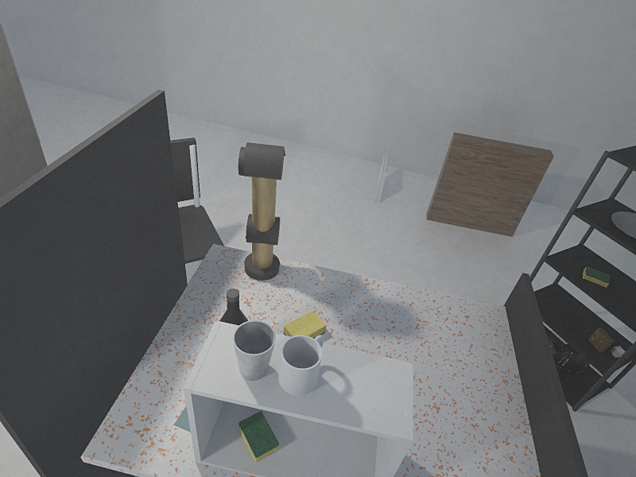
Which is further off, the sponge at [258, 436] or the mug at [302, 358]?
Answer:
The sponge.
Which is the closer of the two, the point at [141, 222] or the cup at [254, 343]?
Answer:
The cup at [254, 343].
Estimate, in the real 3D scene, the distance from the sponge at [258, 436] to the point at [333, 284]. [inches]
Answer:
24.1 in.
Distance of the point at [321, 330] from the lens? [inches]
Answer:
51.2 in.
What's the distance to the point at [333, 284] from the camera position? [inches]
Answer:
59.0 in.
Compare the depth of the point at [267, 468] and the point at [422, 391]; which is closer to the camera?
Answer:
The point at [267, 468].
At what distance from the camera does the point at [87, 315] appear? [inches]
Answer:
43.8 in.
